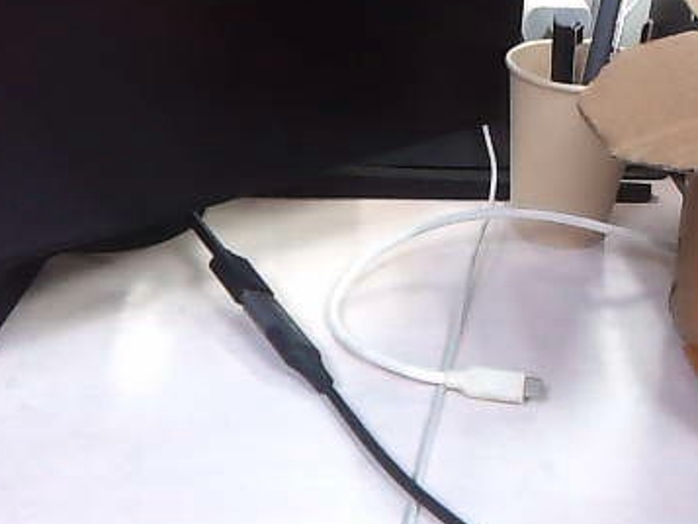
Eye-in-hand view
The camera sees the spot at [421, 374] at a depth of 36cm.
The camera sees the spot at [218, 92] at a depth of 37cm.
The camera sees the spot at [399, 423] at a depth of 34cm.
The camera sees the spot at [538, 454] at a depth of 32cm.
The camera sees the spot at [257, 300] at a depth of 38cm.
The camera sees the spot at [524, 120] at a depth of 43cm.
